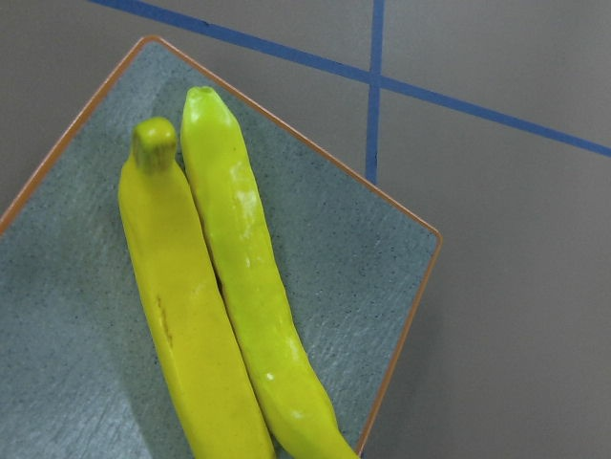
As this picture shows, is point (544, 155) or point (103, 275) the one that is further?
point (544, 155)

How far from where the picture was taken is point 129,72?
215mm

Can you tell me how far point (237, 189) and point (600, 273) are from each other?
399mm

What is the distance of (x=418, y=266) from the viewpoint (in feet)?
0.901

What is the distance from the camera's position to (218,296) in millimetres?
225

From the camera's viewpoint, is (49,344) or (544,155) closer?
(49,344)

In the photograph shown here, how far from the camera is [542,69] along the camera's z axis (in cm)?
43.6

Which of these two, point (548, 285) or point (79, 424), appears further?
point (548, 285)

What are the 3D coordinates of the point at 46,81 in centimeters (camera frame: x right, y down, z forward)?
(-15.0, -8.6, 25.5)

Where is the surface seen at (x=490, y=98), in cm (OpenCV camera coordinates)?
(16.7, -12.0, 40.1)

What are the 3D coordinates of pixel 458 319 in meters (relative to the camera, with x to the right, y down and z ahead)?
(0.125, 0.072, 0.361)

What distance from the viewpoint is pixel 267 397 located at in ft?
0.733

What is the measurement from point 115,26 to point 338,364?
248 mm

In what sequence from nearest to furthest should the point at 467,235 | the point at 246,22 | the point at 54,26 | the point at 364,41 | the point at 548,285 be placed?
1. the point at 54,26
2. the point at 246,22
3. the point at 364,41
4. the point at 467,235
5. the point at 548,285

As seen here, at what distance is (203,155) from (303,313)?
4.25 inches

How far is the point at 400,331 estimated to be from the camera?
0.873 ft

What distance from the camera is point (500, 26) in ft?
1.370

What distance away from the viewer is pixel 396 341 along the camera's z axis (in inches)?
10.42

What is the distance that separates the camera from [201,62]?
0.968 ft

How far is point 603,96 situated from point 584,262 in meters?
0.187

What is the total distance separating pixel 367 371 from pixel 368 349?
13 millimetres

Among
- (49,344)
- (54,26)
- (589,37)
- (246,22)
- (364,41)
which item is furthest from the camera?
(589,37)

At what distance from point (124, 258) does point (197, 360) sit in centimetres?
6.1
